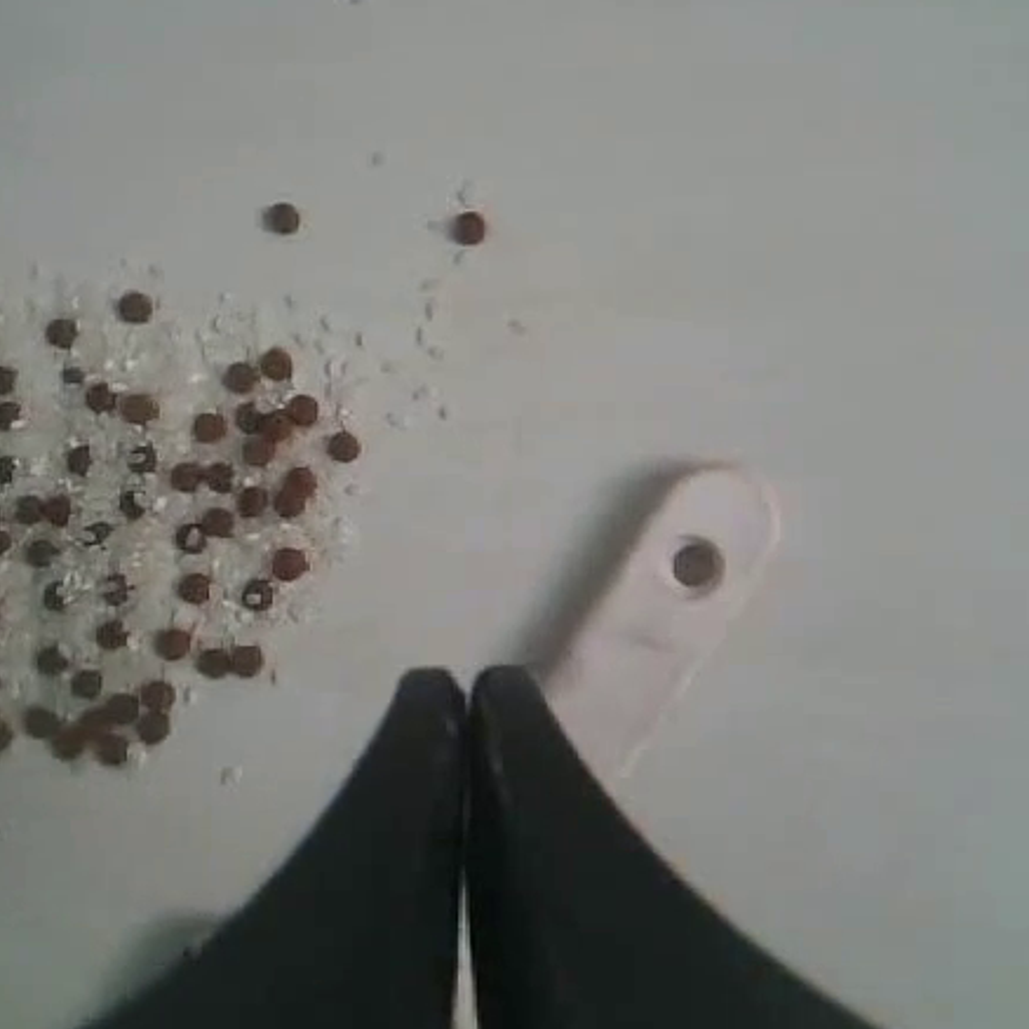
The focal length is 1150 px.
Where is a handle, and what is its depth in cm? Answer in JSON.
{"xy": [666, 604], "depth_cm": 25.1}
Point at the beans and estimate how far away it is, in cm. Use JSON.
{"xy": [128, 506], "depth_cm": 30.0}
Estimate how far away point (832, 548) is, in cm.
25.1
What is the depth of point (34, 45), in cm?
32.2
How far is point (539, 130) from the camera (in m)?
0.277
